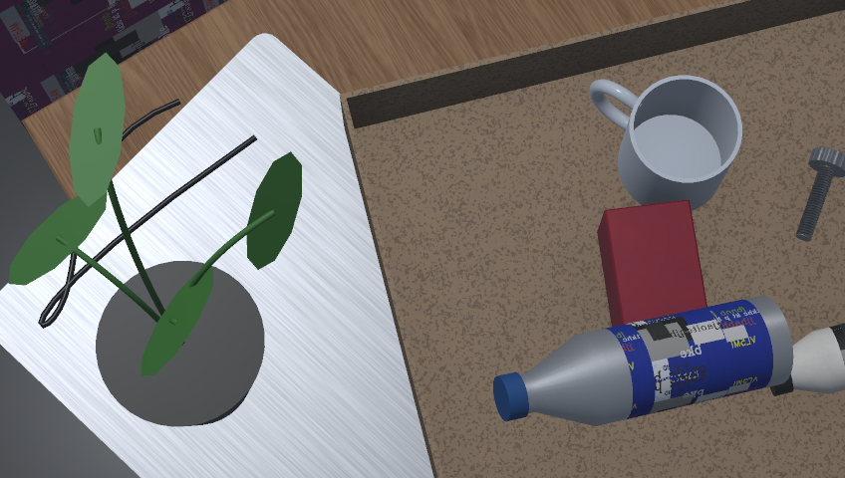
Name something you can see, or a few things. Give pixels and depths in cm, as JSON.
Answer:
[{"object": "mug", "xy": [673, 137], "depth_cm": 135.7}]

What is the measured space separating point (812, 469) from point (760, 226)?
0.587 feet

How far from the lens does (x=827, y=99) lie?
136.9 cm

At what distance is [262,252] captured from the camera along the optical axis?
3.632ft

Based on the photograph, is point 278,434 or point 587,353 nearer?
point 587,353

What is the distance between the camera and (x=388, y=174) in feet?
4.446

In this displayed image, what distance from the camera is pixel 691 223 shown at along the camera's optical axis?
50.41 inches

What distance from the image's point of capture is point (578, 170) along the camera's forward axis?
135.5 centimetres

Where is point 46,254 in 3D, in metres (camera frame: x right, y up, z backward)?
(-0.231, -0.009, -1.135)

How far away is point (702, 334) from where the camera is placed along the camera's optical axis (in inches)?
47.62

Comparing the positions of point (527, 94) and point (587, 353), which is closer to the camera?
point (587, 353)

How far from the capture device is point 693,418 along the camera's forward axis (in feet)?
4.294

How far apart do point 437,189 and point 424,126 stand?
0.161 ft

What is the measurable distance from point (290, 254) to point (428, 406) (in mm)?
151

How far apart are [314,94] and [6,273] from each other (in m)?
0.773

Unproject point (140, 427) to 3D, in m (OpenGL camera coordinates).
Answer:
(-0.199, -0.134, -1.312)

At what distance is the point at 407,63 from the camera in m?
1.382
